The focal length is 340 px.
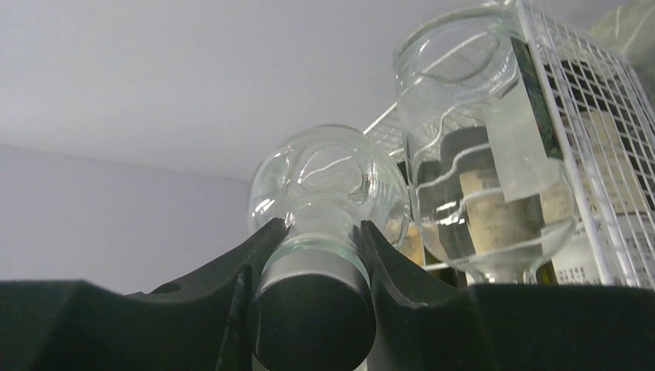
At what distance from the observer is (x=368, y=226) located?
0.13 metres

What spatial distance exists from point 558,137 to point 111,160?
829 millimetres

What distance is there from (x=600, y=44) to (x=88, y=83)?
0.58 metres

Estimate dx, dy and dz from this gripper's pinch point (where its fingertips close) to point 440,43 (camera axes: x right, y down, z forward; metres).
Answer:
(0.083, -0.120, 0.091)

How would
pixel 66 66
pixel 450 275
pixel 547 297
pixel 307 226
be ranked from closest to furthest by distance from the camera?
pixel 547 297
pixel 307 226
pixel 450 275
pixel 66 66

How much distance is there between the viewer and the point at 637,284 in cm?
15.8

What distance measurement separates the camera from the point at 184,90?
0.46m

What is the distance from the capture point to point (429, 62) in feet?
0.82

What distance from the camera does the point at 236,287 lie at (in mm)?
79

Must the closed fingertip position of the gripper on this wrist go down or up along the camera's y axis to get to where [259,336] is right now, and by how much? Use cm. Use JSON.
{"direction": "down", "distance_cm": 1.8}

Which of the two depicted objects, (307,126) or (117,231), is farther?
(117,231)

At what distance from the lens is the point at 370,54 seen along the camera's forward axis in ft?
1.24

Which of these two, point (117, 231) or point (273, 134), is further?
point (117, 231)

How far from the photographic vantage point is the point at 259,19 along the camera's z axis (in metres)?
0.33

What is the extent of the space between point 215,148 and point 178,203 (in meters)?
0.23

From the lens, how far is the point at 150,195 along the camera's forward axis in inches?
30.24

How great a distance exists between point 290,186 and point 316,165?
0.054 feet

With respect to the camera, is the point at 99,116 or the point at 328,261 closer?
the point at 328,261

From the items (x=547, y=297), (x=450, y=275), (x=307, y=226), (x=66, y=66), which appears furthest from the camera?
(x=66, y=66)

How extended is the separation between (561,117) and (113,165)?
2.756 ft

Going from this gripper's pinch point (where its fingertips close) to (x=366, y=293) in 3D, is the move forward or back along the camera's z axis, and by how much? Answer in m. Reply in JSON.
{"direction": "back", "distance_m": 0.065}

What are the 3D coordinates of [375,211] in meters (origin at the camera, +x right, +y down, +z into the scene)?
(0.020, 0.013, 0.165)

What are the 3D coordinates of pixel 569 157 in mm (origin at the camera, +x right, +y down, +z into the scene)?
(123, -14, 173)

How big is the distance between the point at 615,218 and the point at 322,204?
151mm

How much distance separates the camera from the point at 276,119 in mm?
528

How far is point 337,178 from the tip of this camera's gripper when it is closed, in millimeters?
28

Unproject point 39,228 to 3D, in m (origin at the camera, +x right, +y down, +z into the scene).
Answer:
(-0.584, 0.088, 0.659)
